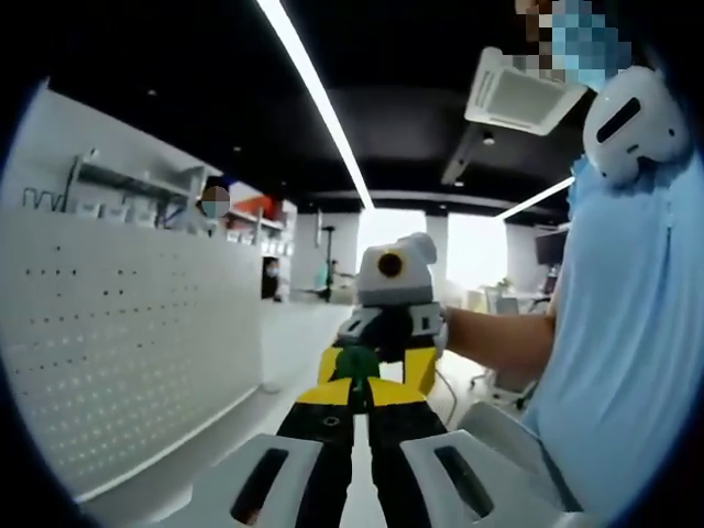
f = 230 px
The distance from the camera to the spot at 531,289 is 14.0 ft.
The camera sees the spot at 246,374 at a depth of 1.6 ft.
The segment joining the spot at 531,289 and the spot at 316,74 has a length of 18.6 ft.
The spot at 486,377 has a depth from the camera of 6.3 ft.
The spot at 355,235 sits 17.2 ft from the camera.
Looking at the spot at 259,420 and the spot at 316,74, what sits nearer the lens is the spot at 259,420.
